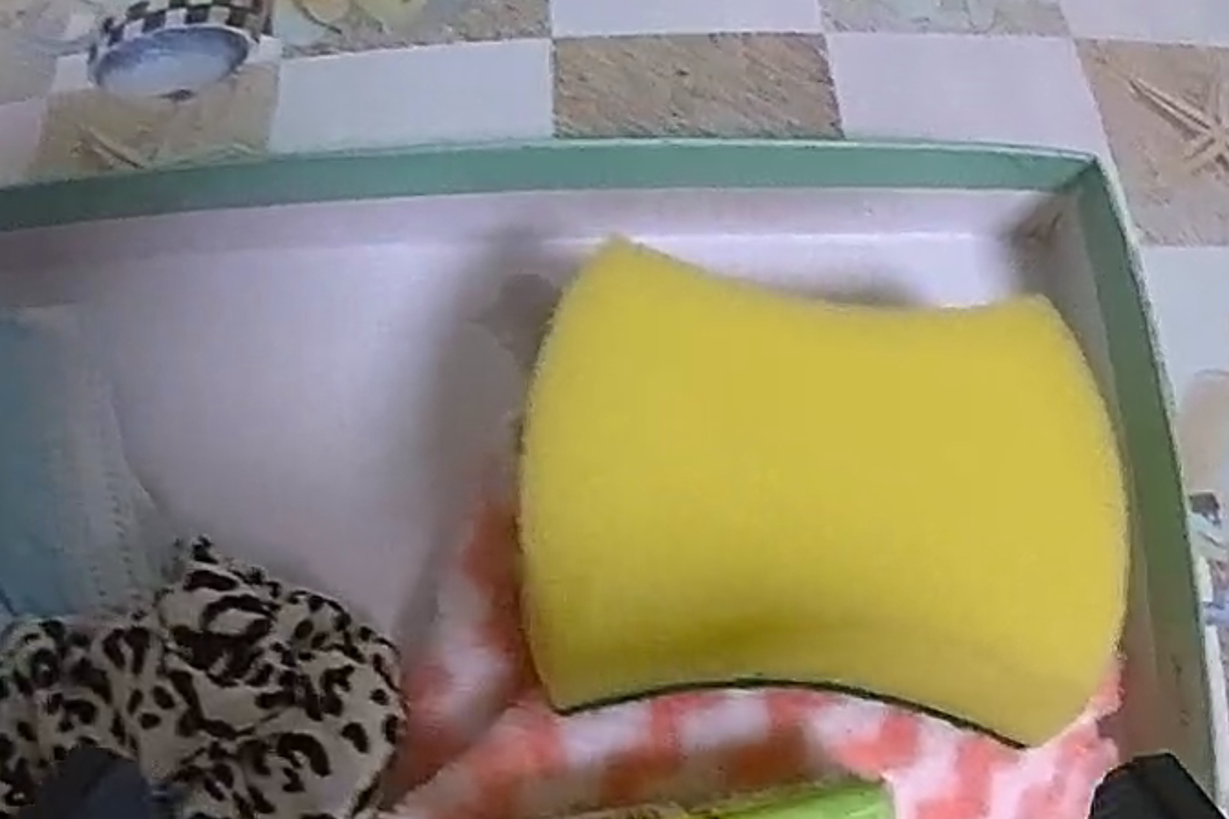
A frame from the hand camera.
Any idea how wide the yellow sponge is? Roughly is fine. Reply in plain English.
The yellow sponge is approximately 62 mm in width.
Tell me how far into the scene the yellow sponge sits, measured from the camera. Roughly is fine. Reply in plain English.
The camera is separated from the yellow sponge by 166 mm.
